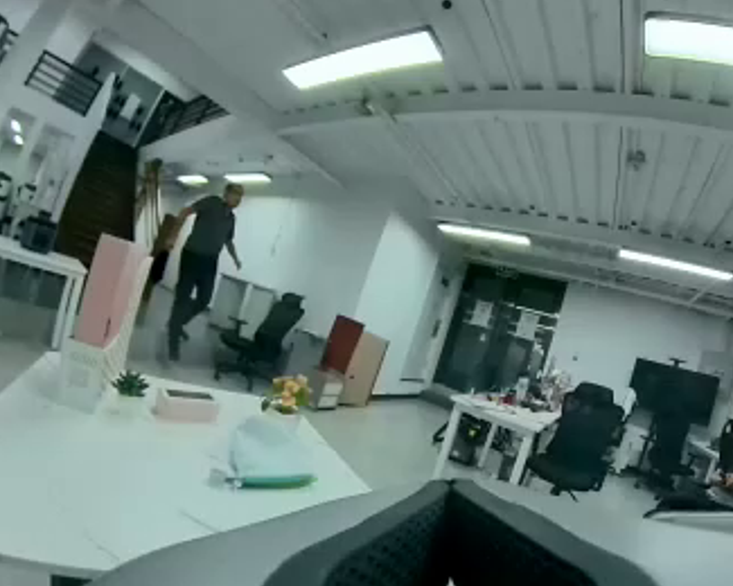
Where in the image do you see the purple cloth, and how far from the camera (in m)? no purple cloth visible
Tell me how far into the scene the spot at pixel (368, 276) sits, measured from the camera. 4.09m
